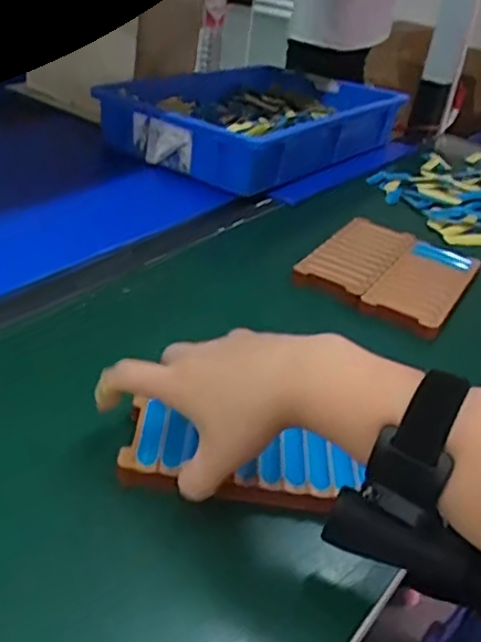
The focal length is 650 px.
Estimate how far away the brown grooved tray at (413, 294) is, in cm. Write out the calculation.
Edges: (360, 302), (480, 263)
True span ≈ 12.6 cm
Apparent span = √((480 - 360)² + (302 - 263)²) = 126 px
Depth = focal length × true span / apparent span = 650 × 12.6 / 126 = 65.0 cm
